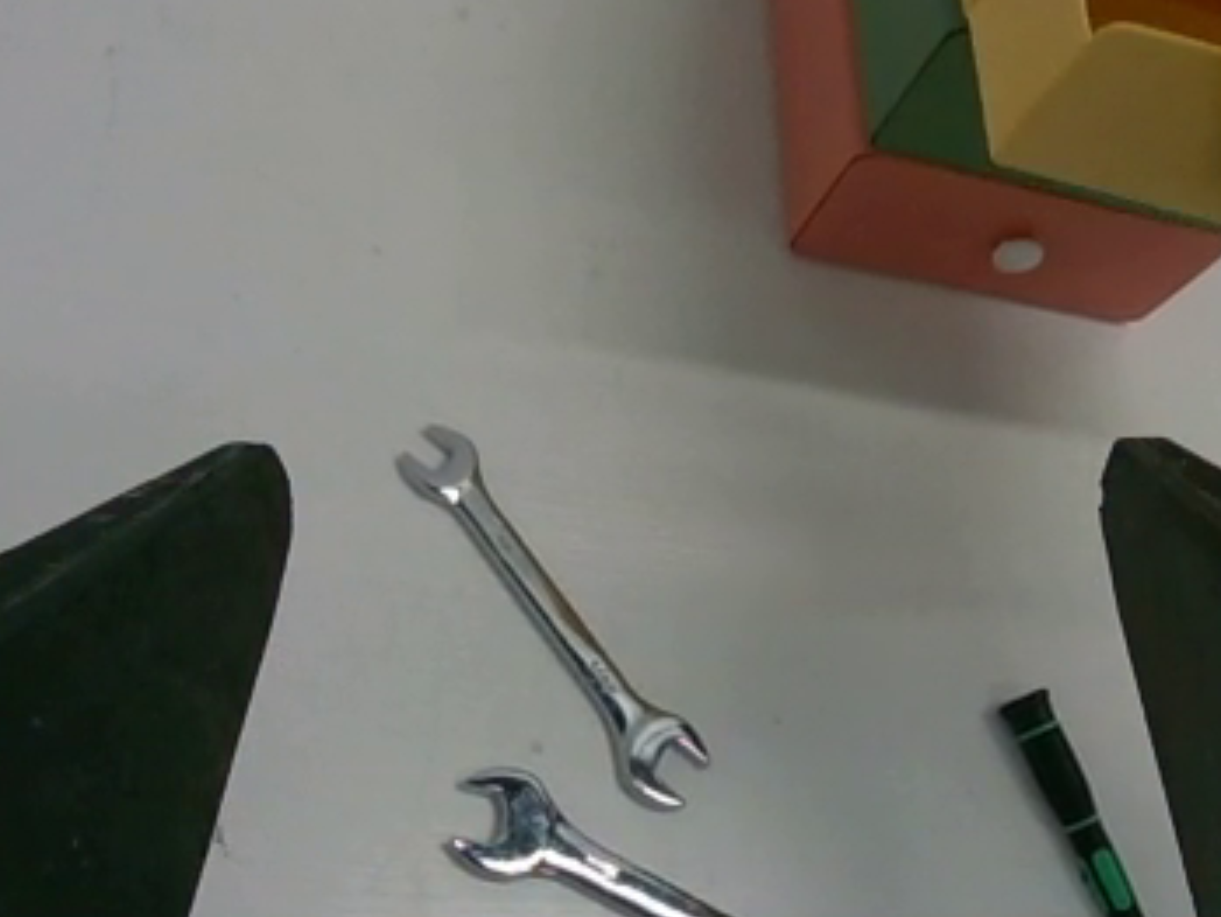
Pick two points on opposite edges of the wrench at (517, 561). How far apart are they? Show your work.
True size ≈ 13.6 cm
Edge pixels: (423, 429), (659, 759)
Apparent size = √((659 − 423)² + (759 − 429)²) = 406 px
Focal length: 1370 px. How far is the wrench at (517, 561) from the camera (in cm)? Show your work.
Depth = focal length × true size / apparent size = 1370 × 13.6 / 406 = 45.9 cm
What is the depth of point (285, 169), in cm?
50.4
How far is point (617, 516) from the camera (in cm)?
48.2
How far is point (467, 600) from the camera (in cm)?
44.4
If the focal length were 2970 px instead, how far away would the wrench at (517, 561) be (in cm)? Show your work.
Depth = focal length × true size / apparent size = 2970 × 13.6 / 406 = 99.5 cm
